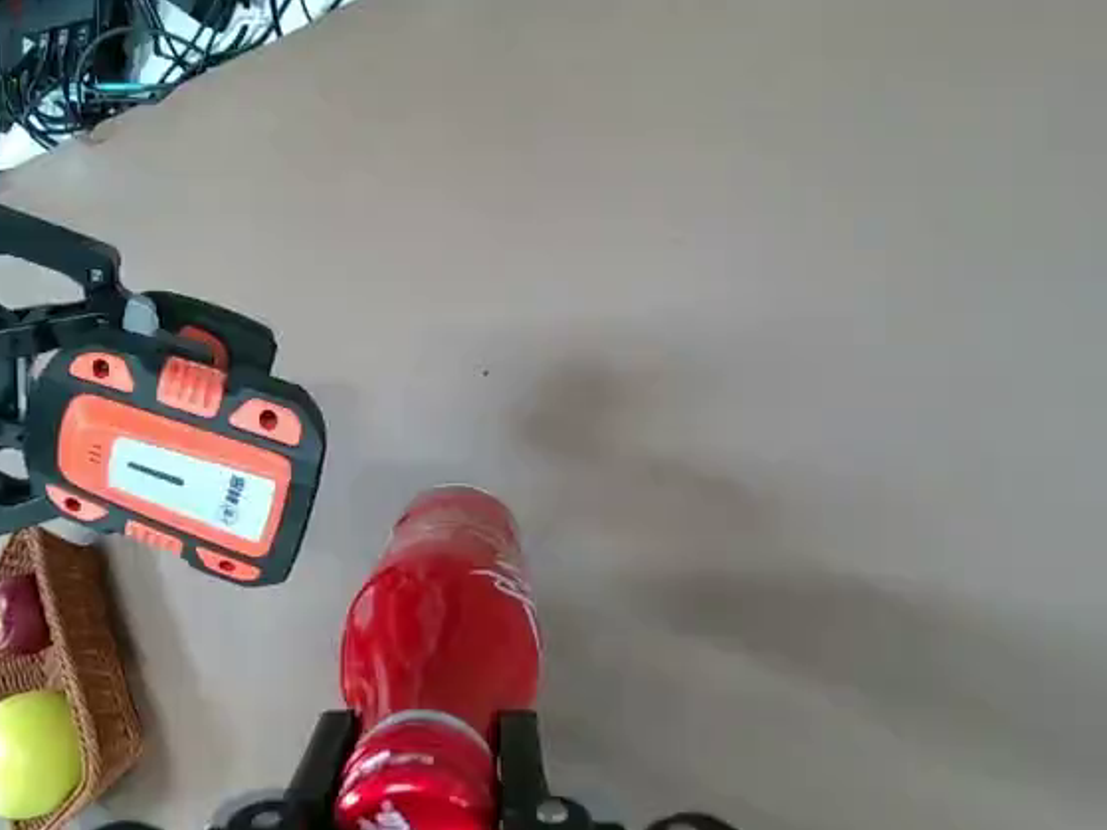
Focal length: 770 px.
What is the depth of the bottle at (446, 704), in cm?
16.3
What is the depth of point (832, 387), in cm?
35.2
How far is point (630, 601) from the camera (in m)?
0.408
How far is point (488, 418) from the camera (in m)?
0.476
